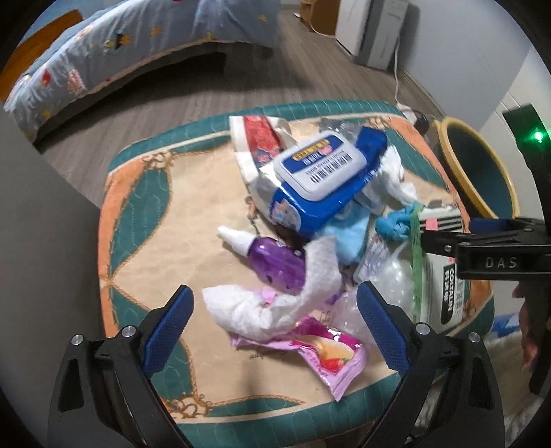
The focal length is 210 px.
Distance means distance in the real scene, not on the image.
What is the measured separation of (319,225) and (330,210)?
1.7cm

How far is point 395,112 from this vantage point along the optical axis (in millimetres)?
289

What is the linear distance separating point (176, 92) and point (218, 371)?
95.5 cm

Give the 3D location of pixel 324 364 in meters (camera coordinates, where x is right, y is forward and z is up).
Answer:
(0.033, 0.122, -0.095)

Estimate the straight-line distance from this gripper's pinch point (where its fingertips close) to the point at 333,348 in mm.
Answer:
74

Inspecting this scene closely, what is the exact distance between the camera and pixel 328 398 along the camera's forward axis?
14.7 centimetres

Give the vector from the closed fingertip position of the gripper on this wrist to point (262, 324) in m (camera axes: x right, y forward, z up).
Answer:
(-0.009, 0.003, -0.031)

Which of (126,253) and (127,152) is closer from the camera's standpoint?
(126,253)

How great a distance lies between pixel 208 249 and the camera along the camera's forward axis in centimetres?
20.8

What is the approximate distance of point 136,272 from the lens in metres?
0.19

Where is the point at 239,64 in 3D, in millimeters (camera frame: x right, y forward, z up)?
(-152, 673, 671)

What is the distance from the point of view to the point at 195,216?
22.2 cm

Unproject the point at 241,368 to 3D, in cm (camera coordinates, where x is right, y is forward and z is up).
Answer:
(-3.2, 16.3, -13.1)

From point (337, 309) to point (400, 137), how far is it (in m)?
0.28

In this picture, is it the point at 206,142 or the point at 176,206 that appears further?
the point at 206,142

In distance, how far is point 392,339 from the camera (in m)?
0.07

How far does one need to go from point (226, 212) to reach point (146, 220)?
0.10m

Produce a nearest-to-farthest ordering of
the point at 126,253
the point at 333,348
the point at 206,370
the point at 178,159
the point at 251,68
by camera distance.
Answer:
1. the point at 333,348
2. the point at 206,370
3. the point at 126,253
4. the point at 178,159
5. the point at 251,68

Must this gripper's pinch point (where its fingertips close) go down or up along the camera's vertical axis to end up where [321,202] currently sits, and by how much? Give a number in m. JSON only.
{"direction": "up", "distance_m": 0.057}

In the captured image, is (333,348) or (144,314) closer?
(333,348)

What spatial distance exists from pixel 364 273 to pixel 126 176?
0.31m

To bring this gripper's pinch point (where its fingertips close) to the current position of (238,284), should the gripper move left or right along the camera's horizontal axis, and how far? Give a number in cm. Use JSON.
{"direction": "left", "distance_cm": 3.6}

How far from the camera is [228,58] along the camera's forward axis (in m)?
0.64

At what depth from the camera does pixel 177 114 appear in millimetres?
626

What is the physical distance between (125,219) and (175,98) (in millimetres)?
718

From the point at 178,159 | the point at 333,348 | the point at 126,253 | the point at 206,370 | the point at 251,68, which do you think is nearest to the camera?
the point at 333,348

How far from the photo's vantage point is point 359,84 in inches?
29.38
